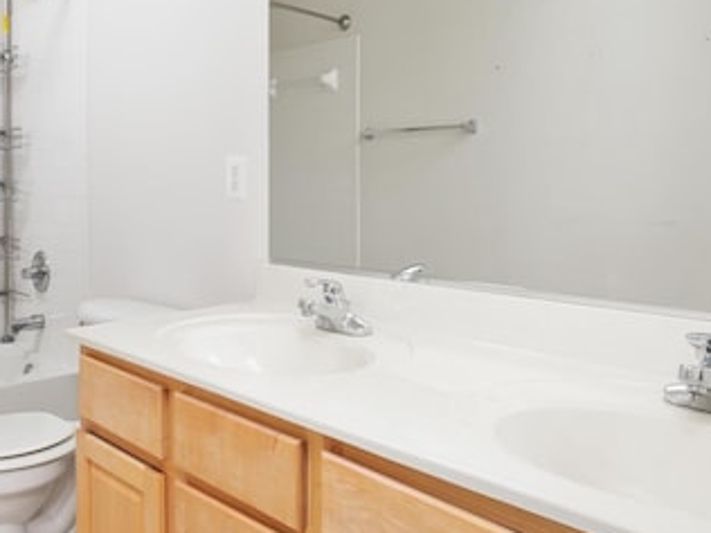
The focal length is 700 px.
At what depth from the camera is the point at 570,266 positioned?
1353 millimetres

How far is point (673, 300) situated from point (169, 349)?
91 centimetres

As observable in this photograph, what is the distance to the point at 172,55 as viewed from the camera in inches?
84.5

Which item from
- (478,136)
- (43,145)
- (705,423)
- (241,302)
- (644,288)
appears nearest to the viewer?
(705,423)

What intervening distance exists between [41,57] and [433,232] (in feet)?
6.72

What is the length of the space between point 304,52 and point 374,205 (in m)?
0.45

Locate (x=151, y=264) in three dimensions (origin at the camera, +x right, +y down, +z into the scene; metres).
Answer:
(-0.69, -0.01, 2.33)

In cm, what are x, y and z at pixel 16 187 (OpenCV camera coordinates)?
(-149, -35, 293)

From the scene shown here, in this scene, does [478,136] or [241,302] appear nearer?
[478,136]

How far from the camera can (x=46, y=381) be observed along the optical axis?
257 cm

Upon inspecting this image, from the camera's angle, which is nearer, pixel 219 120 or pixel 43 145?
pixel 219 120

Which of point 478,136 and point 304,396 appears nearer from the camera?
point 304,396

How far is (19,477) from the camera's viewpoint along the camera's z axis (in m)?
1.85

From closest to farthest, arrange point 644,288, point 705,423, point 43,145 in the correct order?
point 705,423 → point 644,288 → point 43,145

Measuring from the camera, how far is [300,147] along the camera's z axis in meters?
1.82

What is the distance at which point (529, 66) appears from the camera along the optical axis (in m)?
1.40

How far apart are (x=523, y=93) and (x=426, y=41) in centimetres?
28

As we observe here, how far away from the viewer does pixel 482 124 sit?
1.49 meters

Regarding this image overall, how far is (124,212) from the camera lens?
2.43m

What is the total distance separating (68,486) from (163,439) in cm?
103

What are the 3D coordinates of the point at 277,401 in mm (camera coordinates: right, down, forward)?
(-119, 197, 1071)

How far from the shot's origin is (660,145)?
4.10 feet

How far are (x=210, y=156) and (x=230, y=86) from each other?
22cm
